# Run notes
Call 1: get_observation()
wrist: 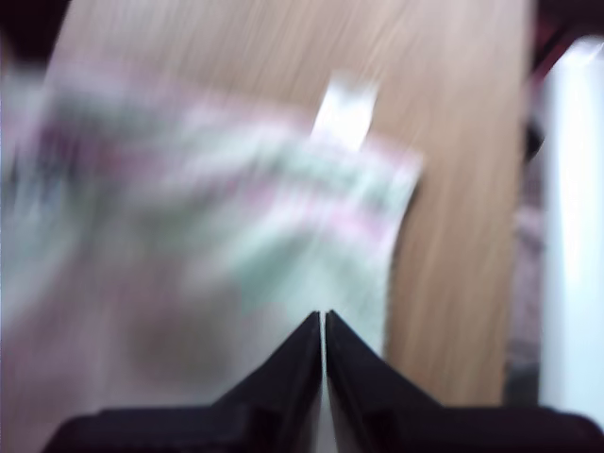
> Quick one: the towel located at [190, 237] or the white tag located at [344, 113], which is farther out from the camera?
white tag
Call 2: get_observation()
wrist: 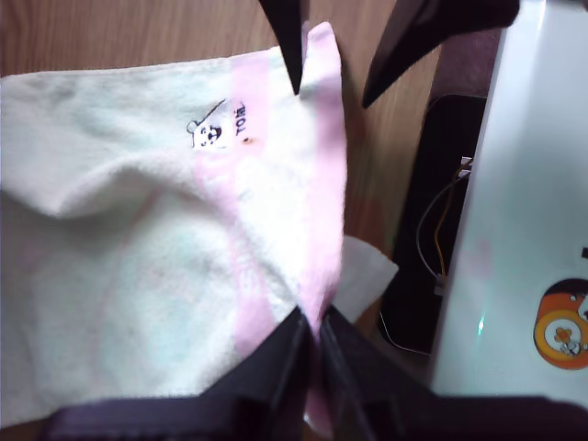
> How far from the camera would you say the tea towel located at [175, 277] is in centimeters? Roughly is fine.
23
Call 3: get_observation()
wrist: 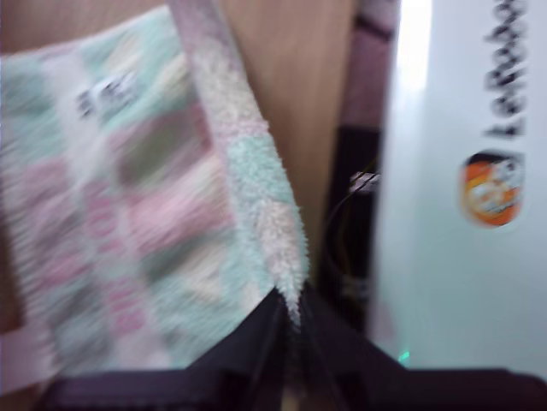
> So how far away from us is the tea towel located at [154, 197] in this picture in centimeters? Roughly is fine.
23
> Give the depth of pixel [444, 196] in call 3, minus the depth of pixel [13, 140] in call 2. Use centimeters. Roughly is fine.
-4
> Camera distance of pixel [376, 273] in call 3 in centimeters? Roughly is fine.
23
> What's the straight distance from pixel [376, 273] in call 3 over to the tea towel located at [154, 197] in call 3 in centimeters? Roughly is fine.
14
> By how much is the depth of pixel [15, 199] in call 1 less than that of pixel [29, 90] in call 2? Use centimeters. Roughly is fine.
7
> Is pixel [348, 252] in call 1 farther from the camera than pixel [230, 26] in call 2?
no
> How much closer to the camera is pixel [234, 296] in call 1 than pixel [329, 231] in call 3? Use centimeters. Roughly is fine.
4
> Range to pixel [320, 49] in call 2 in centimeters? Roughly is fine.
24
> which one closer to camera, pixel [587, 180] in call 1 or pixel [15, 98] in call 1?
pixel [15, 98] in call 1
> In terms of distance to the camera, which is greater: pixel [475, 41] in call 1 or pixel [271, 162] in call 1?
pixel [475, 41] in call 1
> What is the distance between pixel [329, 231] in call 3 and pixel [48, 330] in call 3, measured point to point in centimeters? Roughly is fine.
16
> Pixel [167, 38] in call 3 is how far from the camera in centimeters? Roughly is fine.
24
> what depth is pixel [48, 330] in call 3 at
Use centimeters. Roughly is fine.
21
